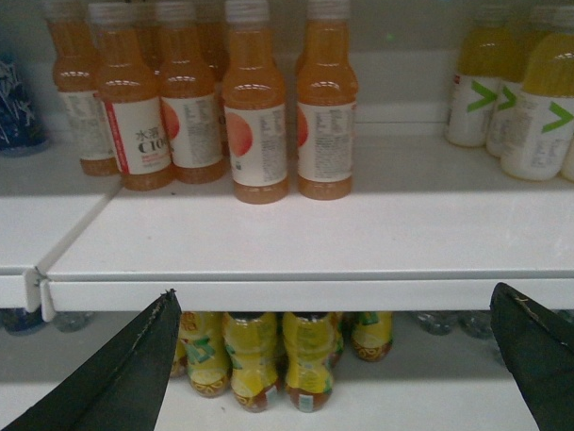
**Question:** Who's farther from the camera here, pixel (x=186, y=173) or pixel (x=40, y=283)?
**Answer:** Pixel (x=186, y=173)

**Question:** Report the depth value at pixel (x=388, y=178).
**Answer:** 0.464m

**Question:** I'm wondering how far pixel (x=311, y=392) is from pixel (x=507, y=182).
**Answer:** 0.354m

